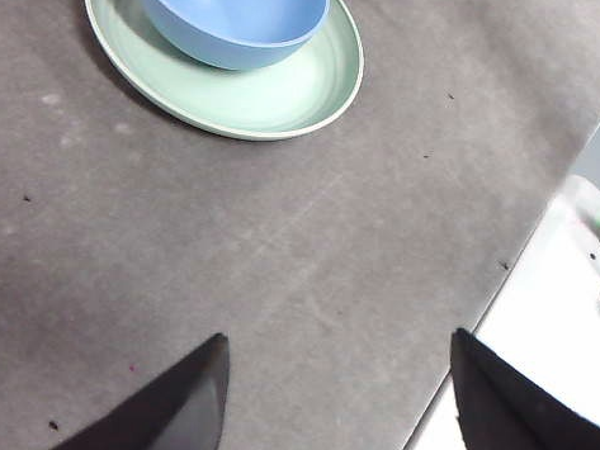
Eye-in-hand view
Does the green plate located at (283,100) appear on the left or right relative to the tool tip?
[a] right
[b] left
[b] left
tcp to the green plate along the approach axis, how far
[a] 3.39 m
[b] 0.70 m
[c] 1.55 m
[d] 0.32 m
[d] 0.32 m
